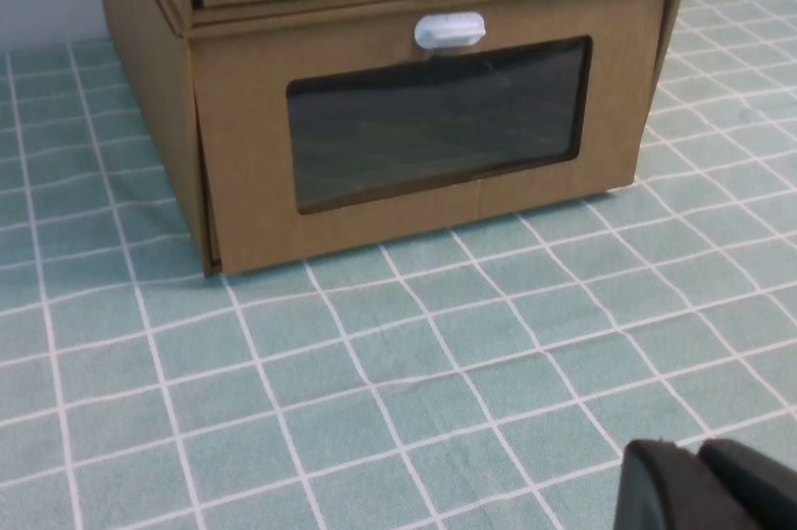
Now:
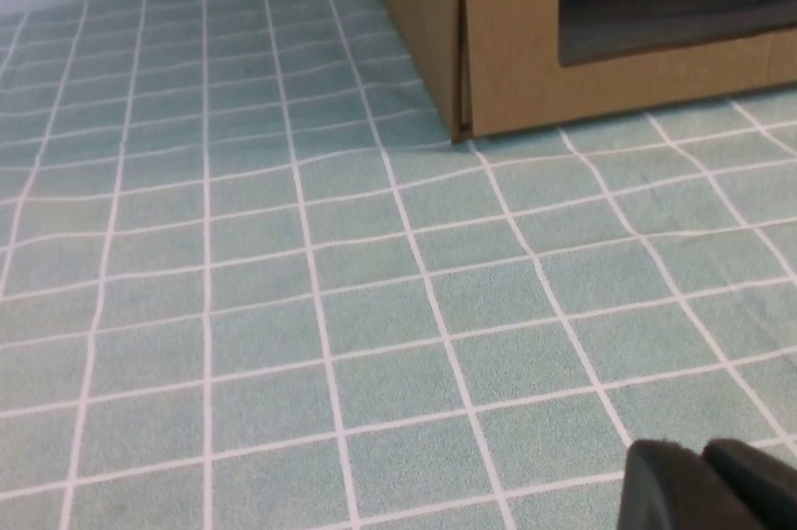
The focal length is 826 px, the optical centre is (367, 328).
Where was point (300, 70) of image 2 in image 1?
[49, 181]
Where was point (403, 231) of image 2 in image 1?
[158, 383]
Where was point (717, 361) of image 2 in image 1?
[428, 515]
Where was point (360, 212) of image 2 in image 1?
[114, 361]
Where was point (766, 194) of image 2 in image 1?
[474, 335]
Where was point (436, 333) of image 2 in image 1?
[188, 503]
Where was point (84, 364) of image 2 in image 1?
out of view
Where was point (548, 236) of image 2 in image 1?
[292, 386]
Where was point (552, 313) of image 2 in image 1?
[295, 472]
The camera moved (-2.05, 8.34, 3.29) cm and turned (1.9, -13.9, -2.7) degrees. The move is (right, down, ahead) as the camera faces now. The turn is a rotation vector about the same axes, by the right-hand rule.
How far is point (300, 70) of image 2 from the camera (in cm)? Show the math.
Same point in image 1: (49, 181)
Lens distortion: small
With the camera's turn undone = (49, 181) rotated by (-1.9, 13.9, 2.7) degrees = (270, 208)
Parallax in y = 208 - 70 = 138 px
Pixels from centre = 208 - 328 = -120 px
Depth = (focal length * move down - pixels from centre * move ahead) / parallax = (826 * 8.34 - (-120) * 3.29) / 138 = (6888.84 - (-394.8)) / 138 = 7283.64 / 138 = 52.8 cm
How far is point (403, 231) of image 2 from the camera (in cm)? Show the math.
Same point in image 1: (158, 383)
Lens distortion: small
With the camera's turn undone = (158, 383) rotated by (-1.9, 13.9, 2.7) degrees = (359, 404)
Parallax in y = 404 - 231 = 173 px
Pixels from centre = 404 - 328 = 76 px
Depth = (focal length * move down - pixels from centre * move ahead) / parallax = (826 * 8.34 - 76 * 3.29) / 173 = (6888.84 - 250.04) / 173 = 6638.8 / 173 = 38.4 cm
